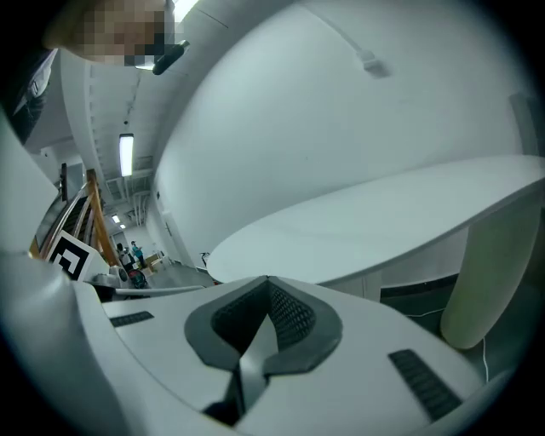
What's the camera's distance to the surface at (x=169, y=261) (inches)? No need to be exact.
The surface at (x=169, y=261) sits about 135 inches away.
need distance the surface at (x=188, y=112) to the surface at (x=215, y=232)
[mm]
Roughly 1377 millimeters in a straight line.
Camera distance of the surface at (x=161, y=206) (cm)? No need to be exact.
Approximately 227 centimeters.
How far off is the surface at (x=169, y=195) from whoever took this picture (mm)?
It's about 1810 millimeters away.
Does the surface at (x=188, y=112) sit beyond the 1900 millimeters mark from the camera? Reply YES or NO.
NO
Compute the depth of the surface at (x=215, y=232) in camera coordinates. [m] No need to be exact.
About 1.33 meters from the camera.
